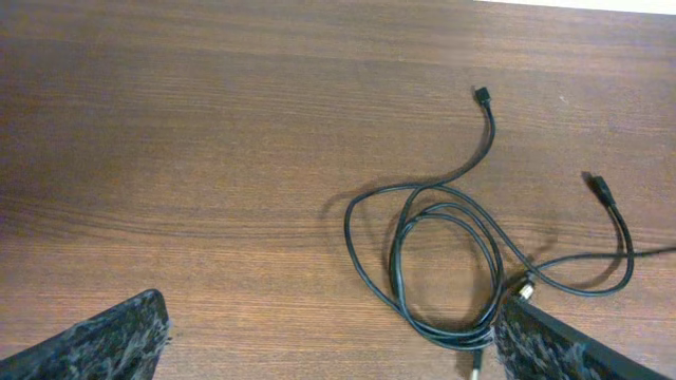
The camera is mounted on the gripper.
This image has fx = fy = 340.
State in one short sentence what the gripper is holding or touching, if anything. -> The gripper isn't holding anything, though its right finger is over or beside part of the cables.
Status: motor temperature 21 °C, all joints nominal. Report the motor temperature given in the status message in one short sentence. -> The motor temperature is 21 °C.
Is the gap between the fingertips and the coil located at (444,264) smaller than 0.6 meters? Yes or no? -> yes
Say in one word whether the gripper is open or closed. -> Open
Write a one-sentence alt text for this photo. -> Dark cables lie partly coiled on a brown wood-grain surface, with two dark gripper fingers at the bottom edge.
